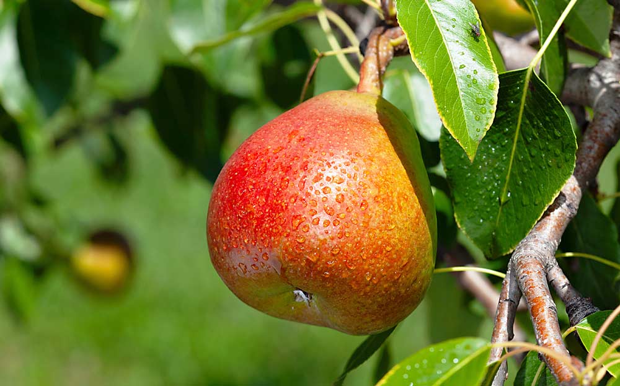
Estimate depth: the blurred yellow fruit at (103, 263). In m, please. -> 0.938 metres
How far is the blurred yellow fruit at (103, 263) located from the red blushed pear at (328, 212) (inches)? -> 24.7 inches
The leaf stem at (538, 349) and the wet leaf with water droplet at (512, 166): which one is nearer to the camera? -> The leaf stem
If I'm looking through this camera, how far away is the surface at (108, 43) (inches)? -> 23.6 inches
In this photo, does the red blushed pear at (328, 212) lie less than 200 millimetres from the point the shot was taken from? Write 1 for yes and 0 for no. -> 0
